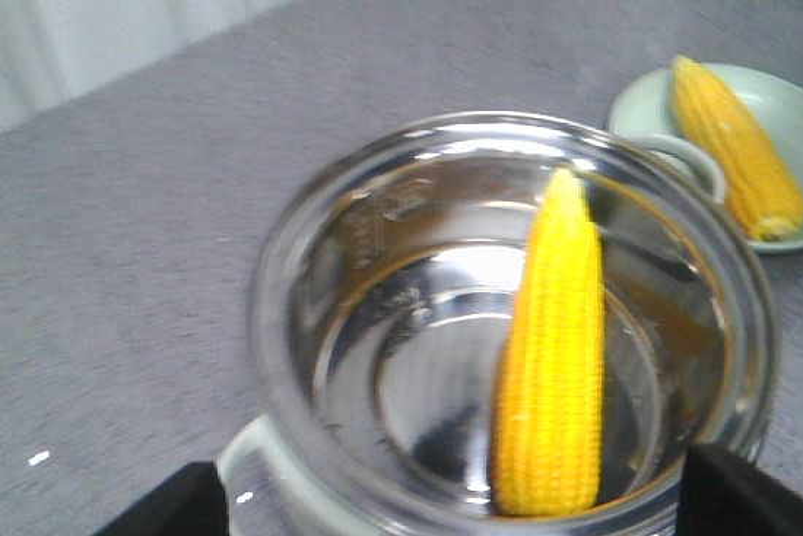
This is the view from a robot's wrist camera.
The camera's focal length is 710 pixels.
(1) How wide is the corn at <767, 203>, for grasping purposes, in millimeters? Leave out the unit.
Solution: 43
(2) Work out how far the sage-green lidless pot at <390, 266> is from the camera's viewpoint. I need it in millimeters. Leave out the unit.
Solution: 416
